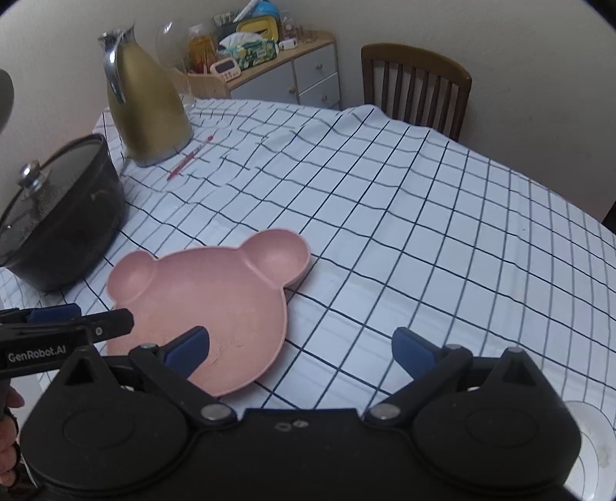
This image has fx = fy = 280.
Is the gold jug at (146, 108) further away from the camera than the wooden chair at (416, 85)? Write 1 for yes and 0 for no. 0
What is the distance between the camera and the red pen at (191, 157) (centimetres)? around 47.0 centimetres
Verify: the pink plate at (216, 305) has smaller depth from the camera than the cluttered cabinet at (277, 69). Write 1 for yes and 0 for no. 1
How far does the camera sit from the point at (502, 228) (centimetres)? around 29.7 centimetres
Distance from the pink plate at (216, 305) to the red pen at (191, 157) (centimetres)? around 32.1 centimetres
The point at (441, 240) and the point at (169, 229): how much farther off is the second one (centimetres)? around 6.4 centimetres
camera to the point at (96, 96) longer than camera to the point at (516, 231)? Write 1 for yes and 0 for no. 1
